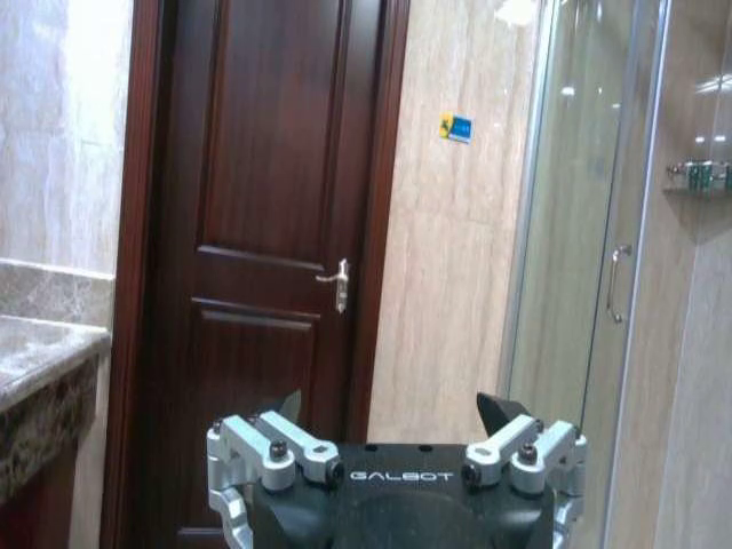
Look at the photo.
Q1. Camera distance of the spot at pixel (277,135)? Give it in metres.
A1. 1.30

Q2. Which is further off, the spot at pixel (86,145) or the spot at pixel (342,420)?
A2. spot at pixel (342,420)

Q3. What distance separates the spot at pixel (277,135) from the spot at pixel (335,309)? Give it in metres.
A3. 0.50

Q4. What's the range from the camera to the spot at pixel (392,400)? Give it in metres.
A4. 1.32

Q5. Give the depth of the spot at pixel (335,309) relative to the camera. Give it in metres.
A5. 1.36

Q6. Please compute the straight-line distance between the spot at pixel (276,366) and the spot at pixel (342,420). Give it in metres.
A6. 0.28

Q7. Could you tell me how far apart the spot at pixel (86,145) and the spot at pixel (249,395) really are? Give it in metres.
A7. 0.76

